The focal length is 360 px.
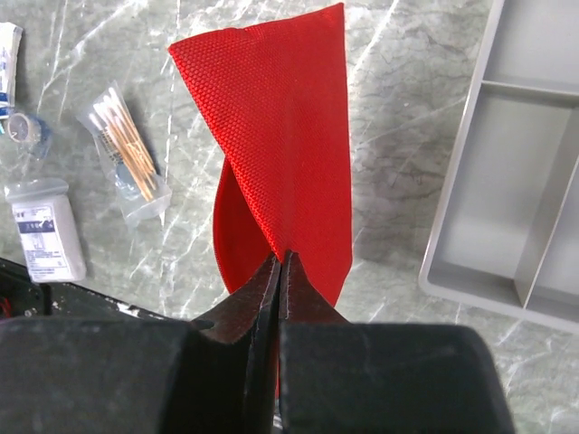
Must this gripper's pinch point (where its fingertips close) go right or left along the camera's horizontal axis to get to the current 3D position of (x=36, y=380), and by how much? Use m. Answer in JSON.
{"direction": "left", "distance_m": 0.017}

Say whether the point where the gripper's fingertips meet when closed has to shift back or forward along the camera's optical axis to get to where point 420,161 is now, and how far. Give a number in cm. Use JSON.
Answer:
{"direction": "forward", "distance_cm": 12.6}

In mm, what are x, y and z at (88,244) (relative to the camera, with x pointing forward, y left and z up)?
(401, 236, -33)

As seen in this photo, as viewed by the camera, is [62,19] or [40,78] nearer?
[62,19]

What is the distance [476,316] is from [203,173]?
0.268m

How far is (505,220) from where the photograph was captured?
26.3cm

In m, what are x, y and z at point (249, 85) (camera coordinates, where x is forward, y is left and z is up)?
(0.116, 0.015, 0.043)

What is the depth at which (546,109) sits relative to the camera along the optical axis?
0.242 metres

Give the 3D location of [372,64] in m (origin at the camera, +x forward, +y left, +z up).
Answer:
(0.273, -0.059, 0.116)

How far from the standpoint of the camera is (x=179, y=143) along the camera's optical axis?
33.8cm

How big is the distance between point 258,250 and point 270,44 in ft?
0.370

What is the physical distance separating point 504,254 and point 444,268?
0.145 ft

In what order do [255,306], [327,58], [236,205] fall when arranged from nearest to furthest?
[255,306]
[327,58]
[236,205]

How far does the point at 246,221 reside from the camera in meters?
0.192

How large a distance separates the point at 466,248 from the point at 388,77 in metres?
0.145

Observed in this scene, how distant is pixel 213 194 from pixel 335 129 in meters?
0.199

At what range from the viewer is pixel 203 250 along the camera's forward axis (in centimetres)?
35.4

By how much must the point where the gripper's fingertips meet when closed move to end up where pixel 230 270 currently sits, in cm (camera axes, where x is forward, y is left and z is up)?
(3.9, 2.9, -1.1)

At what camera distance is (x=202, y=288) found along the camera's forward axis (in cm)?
36.3

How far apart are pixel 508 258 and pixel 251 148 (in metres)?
0.239

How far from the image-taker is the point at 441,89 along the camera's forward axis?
0.262 metres

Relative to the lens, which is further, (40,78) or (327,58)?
(40,78)

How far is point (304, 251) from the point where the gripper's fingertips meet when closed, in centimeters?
1.0

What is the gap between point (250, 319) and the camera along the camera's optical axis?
79 millimetres

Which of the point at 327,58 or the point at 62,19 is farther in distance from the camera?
the point at 62,19

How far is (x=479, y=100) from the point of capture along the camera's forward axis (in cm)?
25.2

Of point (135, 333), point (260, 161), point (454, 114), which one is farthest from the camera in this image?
point (454, 114)
